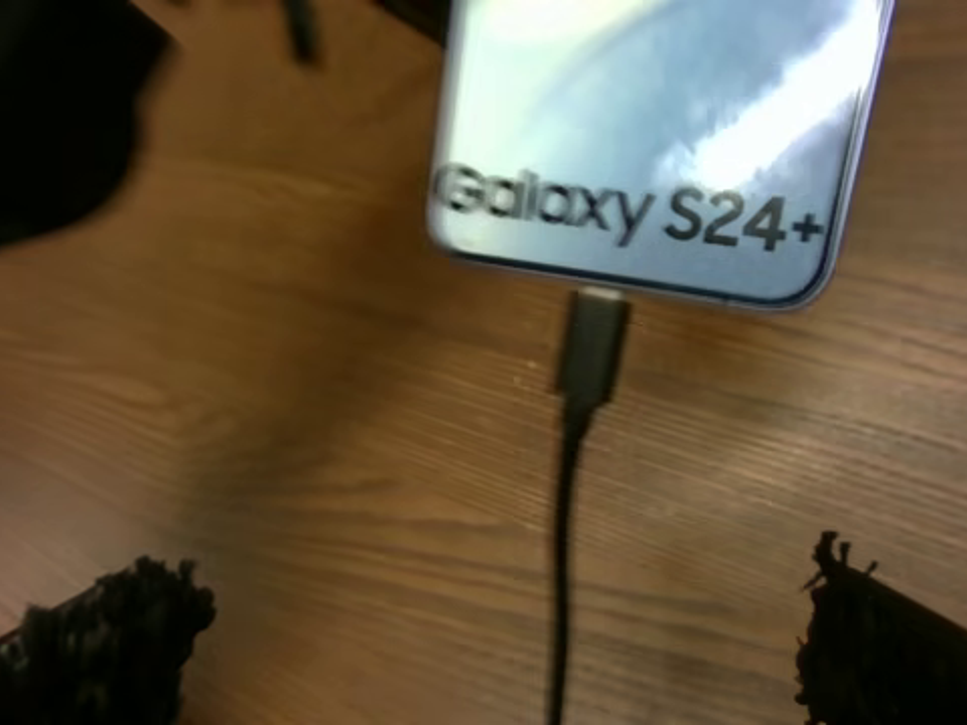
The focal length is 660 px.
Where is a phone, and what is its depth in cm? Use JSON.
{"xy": [655, 121], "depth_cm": 11.0}
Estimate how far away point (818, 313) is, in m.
0.288
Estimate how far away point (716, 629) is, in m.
0.281
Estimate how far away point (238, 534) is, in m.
0.391
